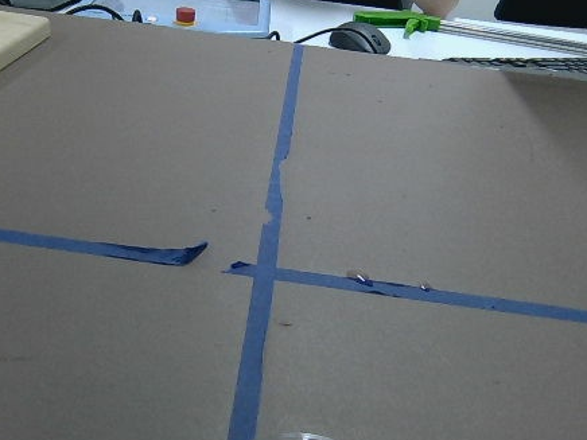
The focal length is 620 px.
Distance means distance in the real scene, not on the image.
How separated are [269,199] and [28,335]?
168 millimetres

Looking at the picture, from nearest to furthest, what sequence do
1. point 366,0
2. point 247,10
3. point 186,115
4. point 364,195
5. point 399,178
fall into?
point 364,195
point 399,178
point 186,115
point 247,10
point 366,0

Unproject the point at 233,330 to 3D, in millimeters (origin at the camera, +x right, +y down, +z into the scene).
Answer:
(-26, 49, 272)

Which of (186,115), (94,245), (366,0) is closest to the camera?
(94,245)

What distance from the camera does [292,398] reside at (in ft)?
0.800

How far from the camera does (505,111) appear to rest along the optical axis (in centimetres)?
56.1

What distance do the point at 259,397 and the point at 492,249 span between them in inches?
7.14

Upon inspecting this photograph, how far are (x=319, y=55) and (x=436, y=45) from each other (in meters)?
0.533

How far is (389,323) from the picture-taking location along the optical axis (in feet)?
0.957

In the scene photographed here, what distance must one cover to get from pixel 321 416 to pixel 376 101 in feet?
1.163

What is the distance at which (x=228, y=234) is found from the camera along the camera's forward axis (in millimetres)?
336

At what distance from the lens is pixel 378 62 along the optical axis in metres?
0.634

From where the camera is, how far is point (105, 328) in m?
0.261

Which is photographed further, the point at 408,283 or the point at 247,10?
the point at 247,10

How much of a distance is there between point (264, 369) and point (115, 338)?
6.4cm

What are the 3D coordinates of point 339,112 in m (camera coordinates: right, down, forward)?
(0.037, -0.087, 0.509)

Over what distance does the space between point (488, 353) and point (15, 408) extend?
0.200 metres

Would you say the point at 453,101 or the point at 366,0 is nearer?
the point at 453,101

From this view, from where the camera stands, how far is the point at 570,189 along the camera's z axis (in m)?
0.443

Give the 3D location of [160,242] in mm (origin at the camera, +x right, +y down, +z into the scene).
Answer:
(-69, 12, 320)

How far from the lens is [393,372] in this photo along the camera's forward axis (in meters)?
0.265

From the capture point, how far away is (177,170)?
0.389 metres

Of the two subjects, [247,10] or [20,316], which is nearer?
[20,316]
